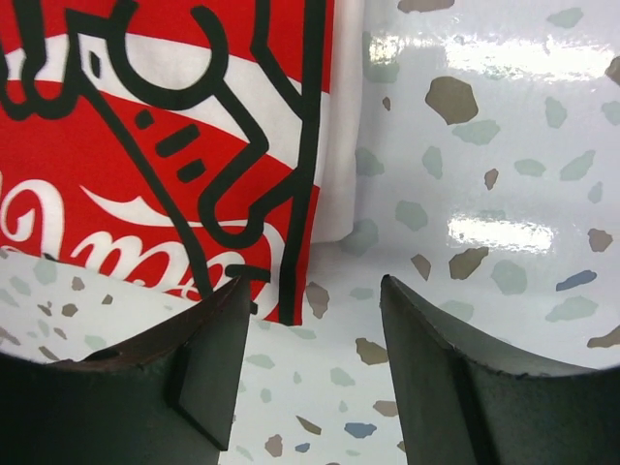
- I need the distance from the fingertips to the cloth at (x=165, y=125). Roughly is fine.
- 3 inches
